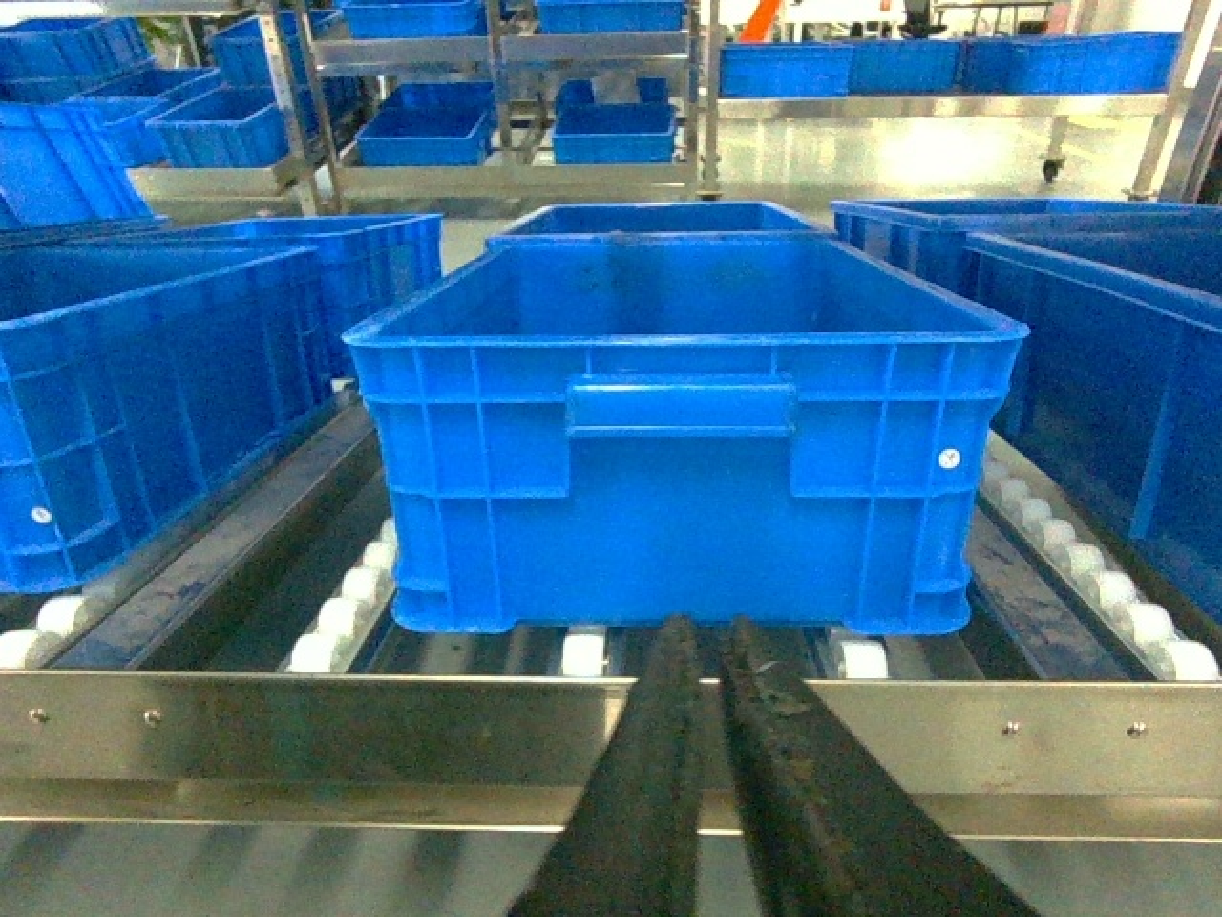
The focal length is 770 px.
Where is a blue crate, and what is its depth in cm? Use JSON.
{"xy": [608, 419], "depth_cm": 34.6}
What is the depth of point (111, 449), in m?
0.477
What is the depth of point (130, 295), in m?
0.491
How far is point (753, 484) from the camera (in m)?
0.373
